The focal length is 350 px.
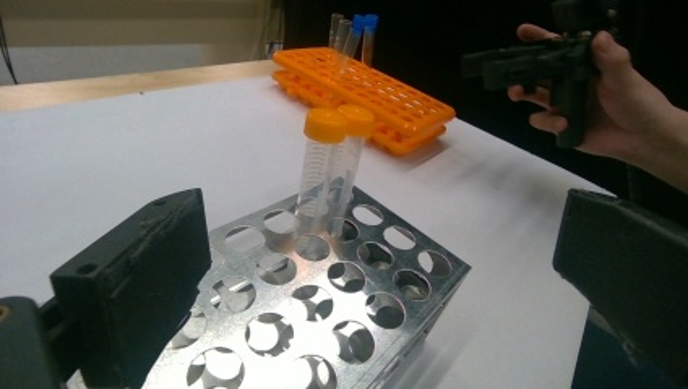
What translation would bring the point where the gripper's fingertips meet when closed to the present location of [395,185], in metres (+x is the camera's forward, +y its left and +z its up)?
(0.272, -0.046, 0.012)

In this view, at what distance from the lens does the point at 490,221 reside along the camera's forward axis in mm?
370

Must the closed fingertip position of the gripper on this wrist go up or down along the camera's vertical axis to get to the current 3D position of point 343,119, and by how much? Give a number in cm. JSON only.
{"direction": "up", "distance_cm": 4.0}

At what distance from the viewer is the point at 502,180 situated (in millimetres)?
445

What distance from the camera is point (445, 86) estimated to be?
1.14 metres

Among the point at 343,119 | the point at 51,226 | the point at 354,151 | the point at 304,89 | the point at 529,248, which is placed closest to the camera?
the point at 343,119

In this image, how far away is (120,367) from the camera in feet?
0.20

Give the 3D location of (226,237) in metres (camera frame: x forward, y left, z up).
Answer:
(0.172, 0.057, -0.021)

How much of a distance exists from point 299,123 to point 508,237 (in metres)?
0.27

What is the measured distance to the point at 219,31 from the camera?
5.511ft

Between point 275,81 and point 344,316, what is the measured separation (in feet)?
1.49

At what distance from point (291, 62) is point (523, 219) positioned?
0.35 metres

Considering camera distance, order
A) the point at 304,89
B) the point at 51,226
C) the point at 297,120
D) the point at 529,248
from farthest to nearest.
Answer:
the point at 304,89 > the point at 297,120 > the point at 529,248 > the point at 51,226

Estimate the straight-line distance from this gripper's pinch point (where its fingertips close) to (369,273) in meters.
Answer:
0.07

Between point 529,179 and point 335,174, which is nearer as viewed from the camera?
point 335,174

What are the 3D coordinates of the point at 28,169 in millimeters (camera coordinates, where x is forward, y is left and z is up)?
(276, 249, 20)

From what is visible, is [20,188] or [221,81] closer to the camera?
[20,188]

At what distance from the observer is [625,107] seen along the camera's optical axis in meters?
0.32

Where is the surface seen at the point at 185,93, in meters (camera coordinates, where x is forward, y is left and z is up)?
(0.439, 0.198, 0.127)

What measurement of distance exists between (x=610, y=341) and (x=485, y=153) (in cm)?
28.5

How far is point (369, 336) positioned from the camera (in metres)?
0.15

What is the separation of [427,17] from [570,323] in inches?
42.79

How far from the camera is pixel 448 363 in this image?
228 mm

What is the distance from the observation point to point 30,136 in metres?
0.31

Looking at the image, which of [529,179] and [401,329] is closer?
[401,329]

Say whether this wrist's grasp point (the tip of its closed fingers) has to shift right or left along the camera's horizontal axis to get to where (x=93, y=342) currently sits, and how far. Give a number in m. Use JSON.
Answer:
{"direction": "left", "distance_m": 0.051}

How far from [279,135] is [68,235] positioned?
22.9cm
